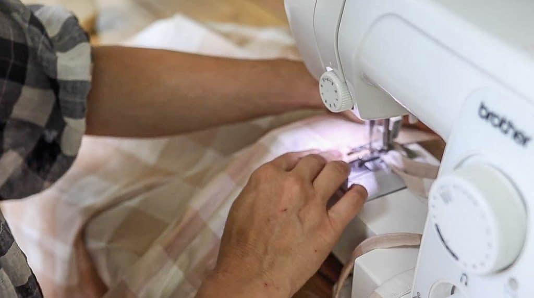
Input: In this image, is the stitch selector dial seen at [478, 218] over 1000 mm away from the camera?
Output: No.
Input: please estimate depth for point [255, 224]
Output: 578 mm.
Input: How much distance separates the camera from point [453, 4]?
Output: 454 mm.
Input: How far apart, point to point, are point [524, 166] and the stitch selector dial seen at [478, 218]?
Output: 30 mm.
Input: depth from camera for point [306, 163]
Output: 599 mm.
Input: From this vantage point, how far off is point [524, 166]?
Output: 426 mm.
